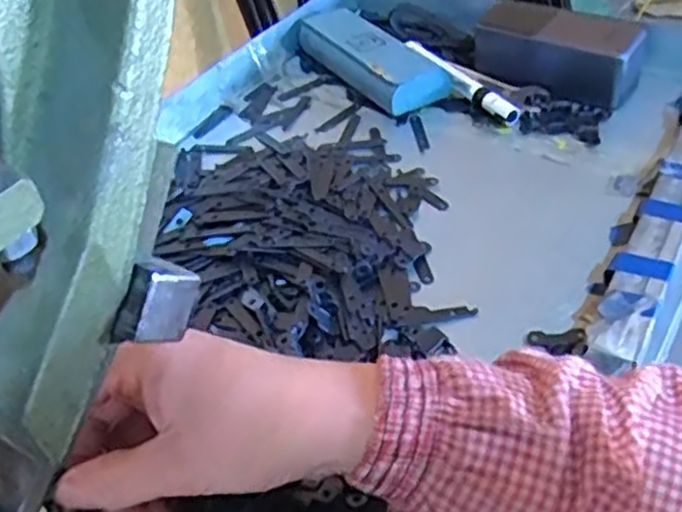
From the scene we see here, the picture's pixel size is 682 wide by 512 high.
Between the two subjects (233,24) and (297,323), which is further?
(233,24)

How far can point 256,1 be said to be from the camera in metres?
1.48

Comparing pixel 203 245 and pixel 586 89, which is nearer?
pixel 203 245

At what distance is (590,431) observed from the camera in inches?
11.45

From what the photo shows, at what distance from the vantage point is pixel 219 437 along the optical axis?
0.29m

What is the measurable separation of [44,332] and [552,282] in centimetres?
34.1

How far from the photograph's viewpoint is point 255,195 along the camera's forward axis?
53.8 cm

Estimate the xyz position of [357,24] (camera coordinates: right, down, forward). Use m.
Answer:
(0.015, -0.208, 0.691)

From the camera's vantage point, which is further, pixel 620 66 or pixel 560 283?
pixel 620 66

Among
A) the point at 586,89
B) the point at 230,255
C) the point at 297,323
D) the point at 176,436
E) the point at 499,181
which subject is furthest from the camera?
the point at 586,89

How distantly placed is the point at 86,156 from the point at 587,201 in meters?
0.41

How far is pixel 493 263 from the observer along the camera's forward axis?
1.583ft

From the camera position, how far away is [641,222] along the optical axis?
1.554 feet

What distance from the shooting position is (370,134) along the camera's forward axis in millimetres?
607

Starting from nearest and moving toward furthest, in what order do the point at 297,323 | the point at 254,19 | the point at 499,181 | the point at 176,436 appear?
the point at 176,436 < the point at 297,323 < the point at 499,181 < the point at 254,19

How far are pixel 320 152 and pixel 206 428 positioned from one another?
329 millimetres

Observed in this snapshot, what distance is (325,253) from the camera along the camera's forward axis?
49.0 centimetres

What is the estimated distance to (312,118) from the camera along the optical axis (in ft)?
2.08

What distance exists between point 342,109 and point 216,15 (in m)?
1.08

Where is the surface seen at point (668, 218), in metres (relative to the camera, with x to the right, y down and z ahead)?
(0.204, -0.024, 0.472)

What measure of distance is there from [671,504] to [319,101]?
456mm

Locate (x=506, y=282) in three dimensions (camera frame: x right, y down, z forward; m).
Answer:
(0.103, 0.016, 0.472)

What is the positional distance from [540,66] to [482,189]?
147 millimetres
